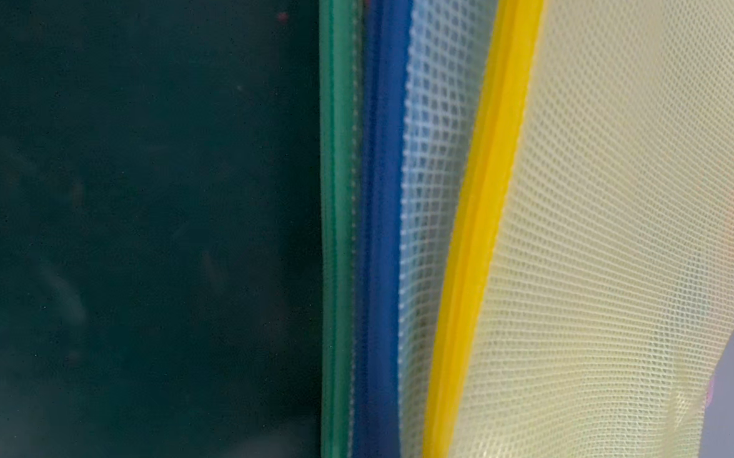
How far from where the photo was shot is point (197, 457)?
95mm

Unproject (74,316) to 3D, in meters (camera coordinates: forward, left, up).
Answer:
(0.079, 0.051, -0.015)

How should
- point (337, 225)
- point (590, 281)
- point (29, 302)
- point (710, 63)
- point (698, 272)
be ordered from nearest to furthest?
point (29, 302), point (337, 225), point (590, 281), point (710, 63), point (698, 272)

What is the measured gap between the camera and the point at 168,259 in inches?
3.38

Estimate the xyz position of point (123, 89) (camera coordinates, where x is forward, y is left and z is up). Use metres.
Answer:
(0.080, 0.041, 0.022)

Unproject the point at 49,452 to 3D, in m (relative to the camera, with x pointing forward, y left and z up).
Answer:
(0.079, 0.058, -0.038)

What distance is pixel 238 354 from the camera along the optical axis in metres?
0.10

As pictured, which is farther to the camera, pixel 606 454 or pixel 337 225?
pixel 606 454

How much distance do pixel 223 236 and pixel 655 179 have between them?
157 mm

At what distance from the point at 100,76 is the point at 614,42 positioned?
12.8cm

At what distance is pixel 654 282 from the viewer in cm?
17.0

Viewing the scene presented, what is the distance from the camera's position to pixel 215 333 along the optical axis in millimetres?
93

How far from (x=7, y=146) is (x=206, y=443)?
0.06m

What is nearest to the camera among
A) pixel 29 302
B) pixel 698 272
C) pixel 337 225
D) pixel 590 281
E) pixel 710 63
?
pixel 29 302

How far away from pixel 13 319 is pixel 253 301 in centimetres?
4.0

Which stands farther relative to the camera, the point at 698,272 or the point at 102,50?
the point at 698,272

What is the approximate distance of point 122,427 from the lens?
0.279 feet

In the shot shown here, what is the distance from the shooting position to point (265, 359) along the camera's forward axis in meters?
0.10

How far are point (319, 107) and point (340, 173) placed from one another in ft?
0.04

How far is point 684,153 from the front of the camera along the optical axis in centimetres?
16.7

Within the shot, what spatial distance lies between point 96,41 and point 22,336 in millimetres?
48

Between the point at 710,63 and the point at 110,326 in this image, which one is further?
the point at 710,63

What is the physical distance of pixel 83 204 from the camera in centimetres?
7.8
